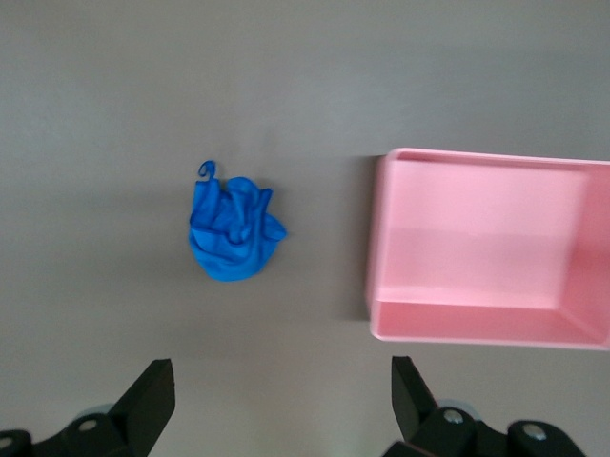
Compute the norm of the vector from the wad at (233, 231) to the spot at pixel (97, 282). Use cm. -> The distance is about 23.1 cm.
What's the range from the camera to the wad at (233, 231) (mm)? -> 501 mm.
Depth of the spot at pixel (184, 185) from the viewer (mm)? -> Maybe 521 mm.
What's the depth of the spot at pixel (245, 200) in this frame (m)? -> 0.491 m from the camera.
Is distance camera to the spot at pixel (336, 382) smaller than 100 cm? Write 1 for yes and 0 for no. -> 1
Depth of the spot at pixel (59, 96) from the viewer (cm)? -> Roughly 49.1 cm.
